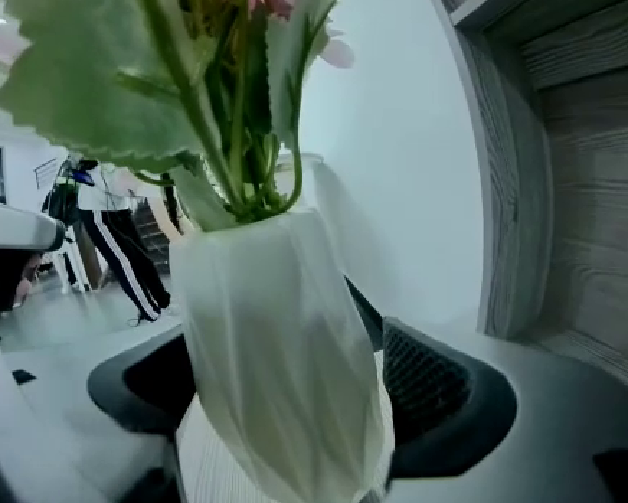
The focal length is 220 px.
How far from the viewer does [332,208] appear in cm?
119.4

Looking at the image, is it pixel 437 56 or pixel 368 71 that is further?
pixel 368 71

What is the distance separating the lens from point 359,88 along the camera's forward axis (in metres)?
0.53

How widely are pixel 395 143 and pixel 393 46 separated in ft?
0.72

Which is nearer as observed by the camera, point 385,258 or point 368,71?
point 368,71

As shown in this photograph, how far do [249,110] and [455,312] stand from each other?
0.53 meters

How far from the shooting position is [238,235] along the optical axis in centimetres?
7.2

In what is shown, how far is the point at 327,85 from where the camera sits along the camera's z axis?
728 millimetres

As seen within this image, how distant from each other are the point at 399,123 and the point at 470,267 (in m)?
0.34

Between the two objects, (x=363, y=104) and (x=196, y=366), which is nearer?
(x=196, y=366)

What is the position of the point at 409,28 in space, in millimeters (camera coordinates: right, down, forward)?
(195, -404, 266)

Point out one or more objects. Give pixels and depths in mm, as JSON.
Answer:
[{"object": "white ribbed vase", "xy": [283, 355], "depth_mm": 79}]

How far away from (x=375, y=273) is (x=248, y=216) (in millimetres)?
808

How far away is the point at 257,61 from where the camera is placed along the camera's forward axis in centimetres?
5.7

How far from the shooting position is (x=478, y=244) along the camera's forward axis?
333 millimetres

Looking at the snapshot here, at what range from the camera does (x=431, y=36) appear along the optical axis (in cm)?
24.0

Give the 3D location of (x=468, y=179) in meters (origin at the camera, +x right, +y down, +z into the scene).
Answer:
(0.260, -0.110, 0.312)

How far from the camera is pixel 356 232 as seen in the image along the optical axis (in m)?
0.93
